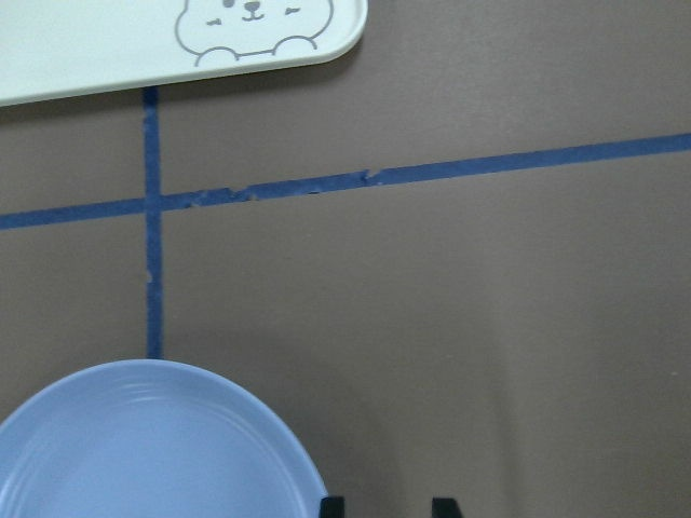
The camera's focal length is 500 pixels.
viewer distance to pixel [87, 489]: 27 cm
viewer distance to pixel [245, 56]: 31 cm
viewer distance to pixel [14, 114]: 33 cm
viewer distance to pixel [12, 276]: 30 cm
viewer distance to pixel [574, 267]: 27 cm
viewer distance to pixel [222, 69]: 31 cm
